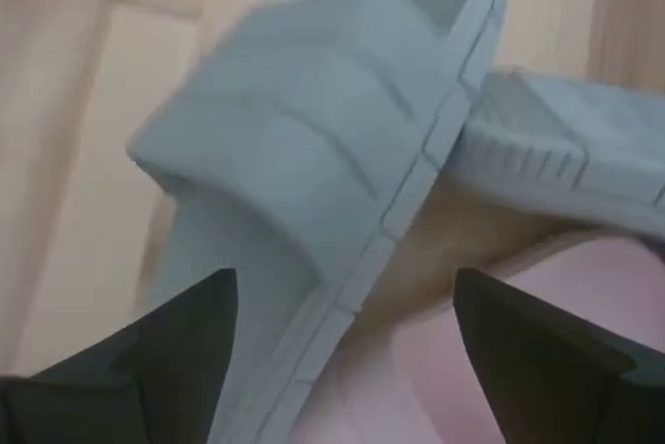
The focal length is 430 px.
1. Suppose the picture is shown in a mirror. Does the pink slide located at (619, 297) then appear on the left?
yes
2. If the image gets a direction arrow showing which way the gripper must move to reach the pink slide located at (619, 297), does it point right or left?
right
